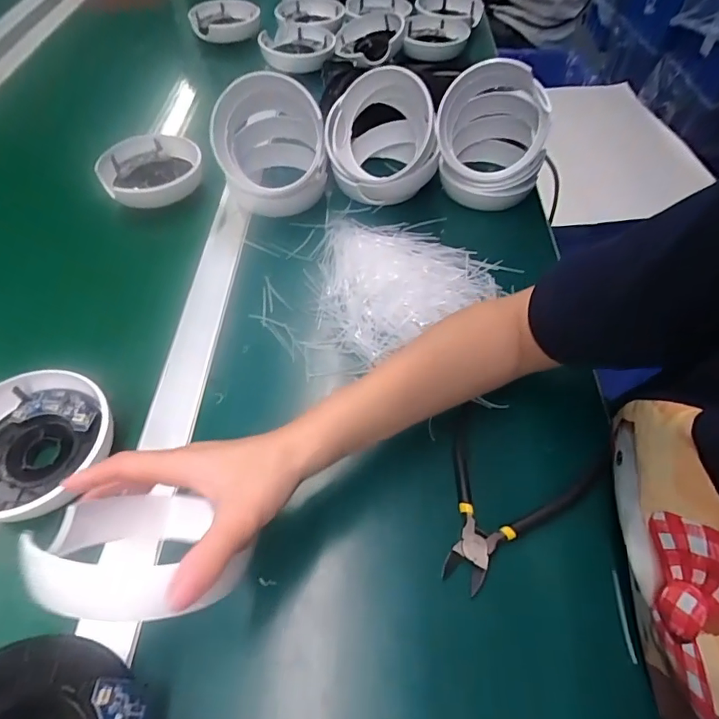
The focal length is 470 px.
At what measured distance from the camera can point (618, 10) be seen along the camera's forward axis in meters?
1.98

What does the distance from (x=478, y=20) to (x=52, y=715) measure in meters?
1.04

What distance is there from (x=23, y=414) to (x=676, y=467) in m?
0.46

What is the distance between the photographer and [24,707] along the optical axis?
0.788 ft

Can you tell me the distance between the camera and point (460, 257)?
51.4 cm

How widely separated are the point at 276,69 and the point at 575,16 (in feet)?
2.97

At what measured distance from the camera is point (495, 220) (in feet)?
1.93

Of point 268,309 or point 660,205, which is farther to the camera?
point 660,205

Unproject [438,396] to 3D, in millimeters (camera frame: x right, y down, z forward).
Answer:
(56, 26, 333)

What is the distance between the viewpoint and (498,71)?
0.52m

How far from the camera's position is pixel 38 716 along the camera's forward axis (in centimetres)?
24.2

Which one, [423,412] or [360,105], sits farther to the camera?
[360,105]

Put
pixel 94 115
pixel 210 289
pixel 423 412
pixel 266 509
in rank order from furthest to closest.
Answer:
1. pixel 94 115
2. pixel 210 289
3. pixel 423 412
4. pixel 266 509

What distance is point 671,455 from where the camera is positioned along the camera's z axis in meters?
0.25

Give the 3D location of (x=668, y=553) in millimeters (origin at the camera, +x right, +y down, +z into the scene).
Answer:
(169, 106, 260)

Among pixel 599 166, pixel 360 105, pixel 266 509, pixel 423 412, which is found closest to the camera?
pixel 266 509

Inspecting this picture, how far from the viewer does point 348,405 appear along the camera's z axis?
295 millimetres

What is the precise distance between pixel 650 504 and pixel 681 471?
3.2 cm

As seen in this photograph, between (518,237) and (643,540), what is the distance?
411 millimetres

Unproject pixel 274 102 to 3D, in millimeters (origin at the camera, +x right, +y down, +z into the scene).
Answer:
(-97, -294, 544)

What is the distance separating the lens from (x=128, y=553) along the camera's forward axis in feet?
1.02

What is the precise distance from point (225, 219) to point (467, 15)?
23.63 inches

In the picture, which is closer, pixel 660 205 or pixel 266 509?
pixel 266 509
